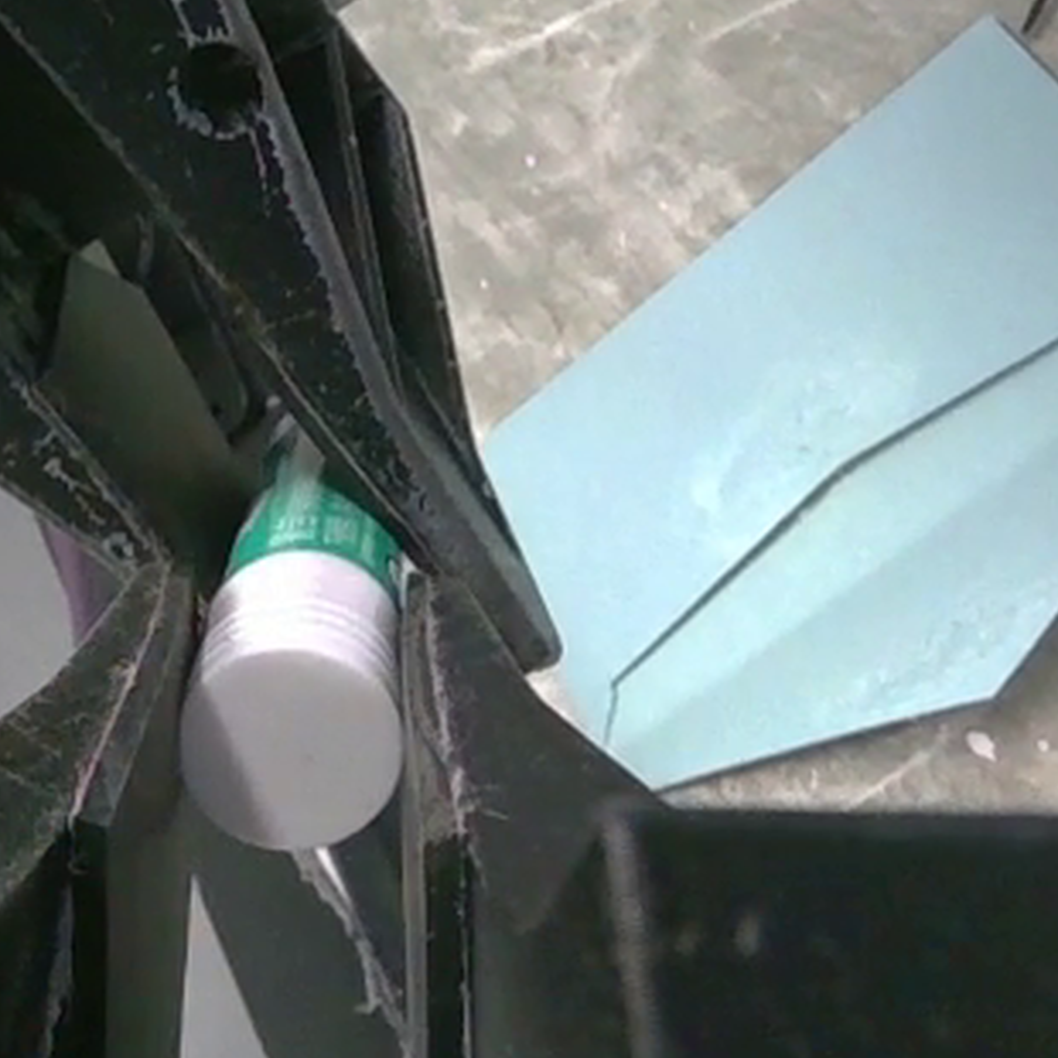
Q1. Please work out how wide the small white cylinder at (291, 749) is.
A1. approx. 17 millimetres

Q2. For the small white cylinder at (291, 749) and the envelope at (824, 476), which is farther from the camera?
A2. the envelope

